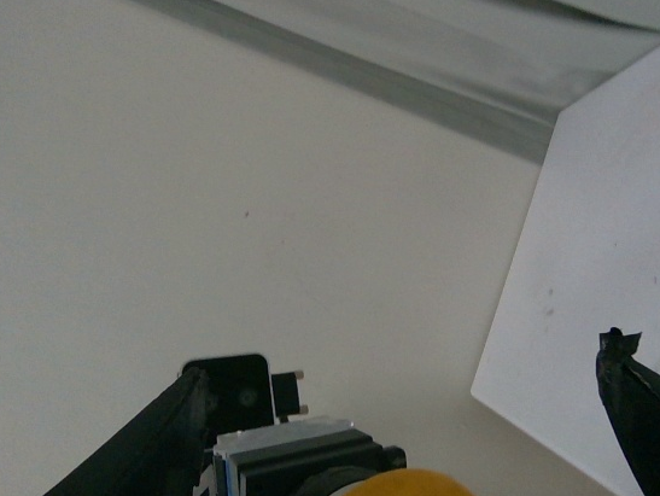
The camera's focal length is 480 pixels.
camera to the point at <393, 52> distance pls

68.8 cm

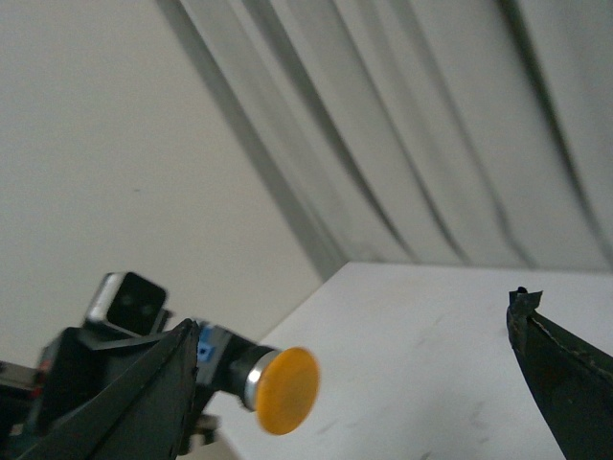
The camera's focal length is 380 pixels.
camera to the point at <154, 306> distance pls

28.2 cm

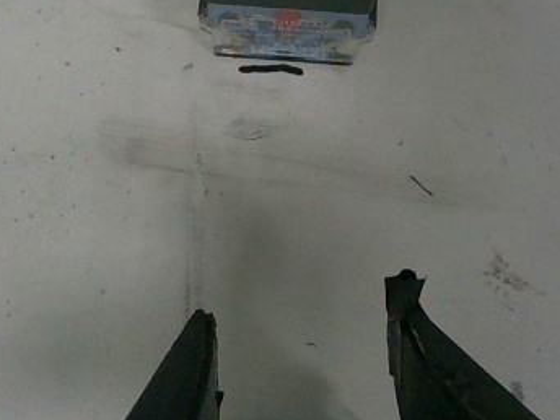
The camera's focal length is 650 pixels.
camera to the point at <262, 342> distance pls

13.4 cm

